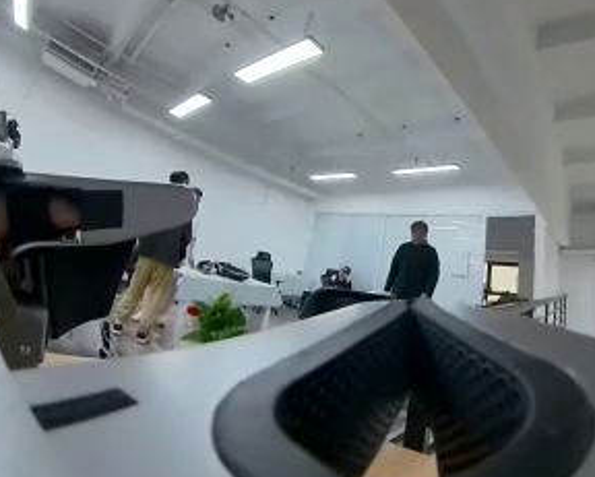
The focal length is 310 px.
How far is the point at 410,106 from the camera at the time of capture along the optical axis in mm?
4344

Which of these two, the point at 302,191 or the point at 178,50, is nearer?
the point at 178,50

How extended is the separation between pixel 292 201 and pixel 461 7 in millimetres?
6838

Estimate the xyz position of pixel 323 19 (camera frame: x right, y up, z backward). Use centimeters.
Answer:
(14.6, 243.3, -302.1)

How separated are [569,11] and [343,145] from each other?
513.4cm

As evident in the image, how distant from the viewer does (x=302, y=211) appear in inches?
309.76

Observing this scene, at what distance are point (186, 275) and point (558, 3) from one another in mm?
4705

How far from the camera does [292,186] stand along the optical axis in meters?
7.377

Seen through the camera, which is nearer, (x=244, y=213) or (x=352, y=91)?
(x=352, y=91)

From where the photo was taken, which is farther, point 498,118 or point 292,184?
point 292,184

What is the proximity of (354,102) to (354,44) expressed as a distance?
1187 millimetres

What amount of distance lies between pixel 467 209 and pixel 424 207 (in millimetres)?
900

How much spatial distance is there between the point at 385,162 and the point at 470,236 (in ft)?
8.049

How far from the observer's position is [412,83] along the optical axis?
3.760 metres

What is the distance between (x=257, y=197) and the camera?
7315 mm

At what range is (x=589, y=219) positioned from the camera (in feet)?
15.439

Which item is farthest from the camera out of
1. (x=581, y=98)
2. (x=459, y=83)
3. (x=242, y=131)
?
(x=242, y=131)

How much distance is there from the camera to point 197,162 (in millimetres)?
6625

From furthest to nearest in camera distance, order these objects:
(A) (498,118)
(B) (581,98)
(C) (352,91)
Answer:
(C) (352,91), (B) (581,98), (A) (498,118)

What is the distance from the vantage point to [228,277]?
406.8cm

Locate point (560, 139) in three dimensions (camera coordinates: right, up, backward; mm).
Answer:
(4146, 1416, -3631)

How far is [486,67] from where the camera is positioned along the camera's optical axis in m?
1.167

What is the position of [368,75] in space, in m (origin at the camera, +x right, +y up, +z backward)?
(0.890, 2.237, -3.867)
